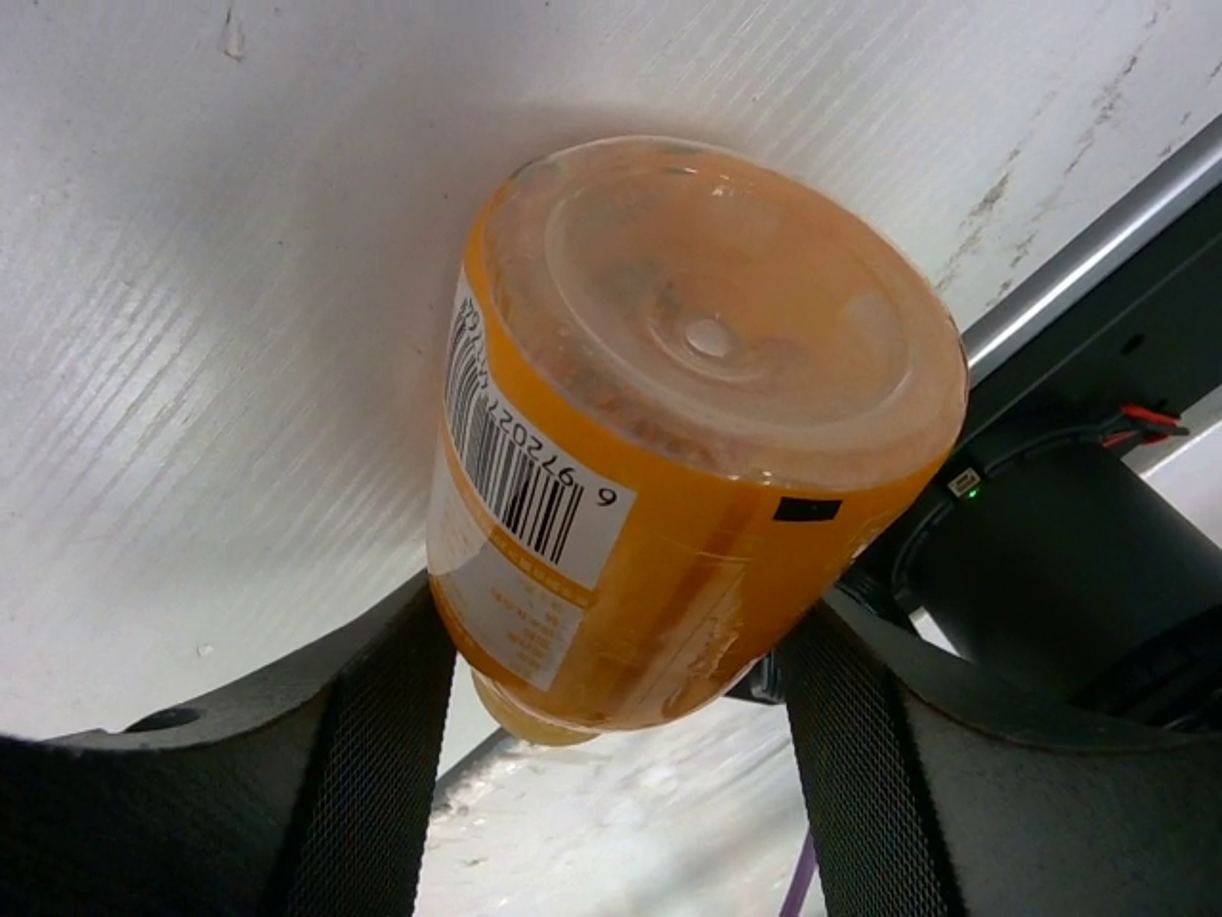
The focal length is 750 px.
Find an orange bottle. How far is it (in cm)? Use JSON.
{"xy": [669, 442], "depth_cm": 7.4}
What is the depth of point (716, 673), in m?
0.11
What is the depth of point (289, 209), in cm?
10.2
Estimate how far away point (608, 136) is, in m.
0.11
